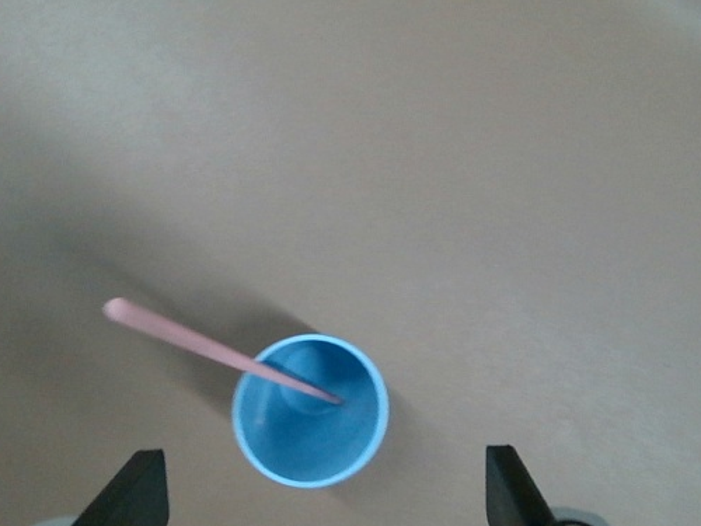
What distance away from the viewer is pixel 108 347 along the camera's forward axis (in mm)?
372

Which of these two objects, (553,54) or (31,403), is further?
(553,54)

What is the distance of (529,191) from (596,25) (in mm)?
138

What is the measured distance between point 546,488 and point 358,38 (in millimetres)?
349

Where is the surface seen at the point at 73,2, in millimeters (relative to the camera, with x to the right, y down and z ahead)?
(-195, -184, 383)

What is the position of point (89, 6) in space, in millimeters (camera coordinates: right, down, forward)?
(-185, -181, 383)

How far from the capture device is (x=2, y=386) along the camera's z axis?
14.45 inches

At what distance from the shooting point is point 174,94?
0.38m

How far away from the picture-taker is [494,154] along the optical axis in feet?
1.28

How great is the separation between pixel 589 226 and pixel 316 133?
21.0 cm

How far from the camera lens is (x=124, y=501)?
124 mm

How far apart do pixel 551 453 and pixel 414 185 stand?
0.705 feet

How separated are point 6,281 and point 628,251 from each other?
43.8 centimetres

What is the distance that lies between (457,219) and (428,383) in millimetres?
118

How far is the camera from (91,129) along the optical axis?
379mm

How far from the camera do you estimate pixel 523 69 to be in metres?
0.39

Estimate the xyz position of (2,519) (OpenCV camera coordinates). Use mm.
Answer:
(-230, 169, 363)

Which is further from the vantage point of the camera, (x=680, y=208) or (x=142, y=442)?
(x=680, y=208)

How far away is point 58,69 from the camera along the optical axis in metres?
0.38

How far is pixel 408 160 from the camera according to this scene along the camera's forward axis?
388mm
